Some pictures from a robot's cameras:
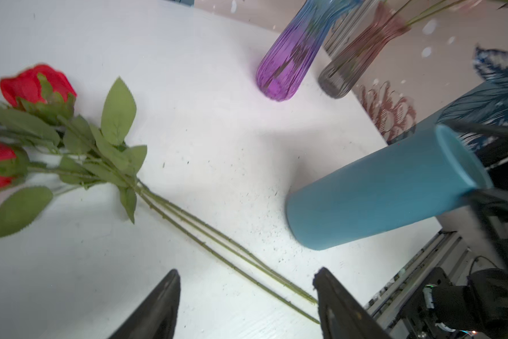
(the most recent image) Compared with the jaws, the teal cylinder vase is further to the right in the image.
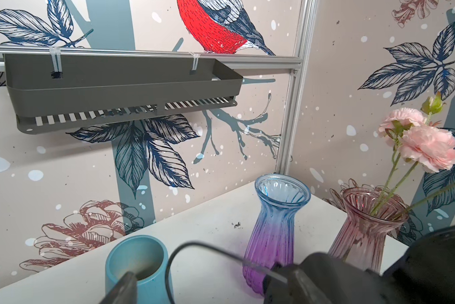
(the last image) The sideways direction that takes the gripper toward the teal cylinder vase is left.
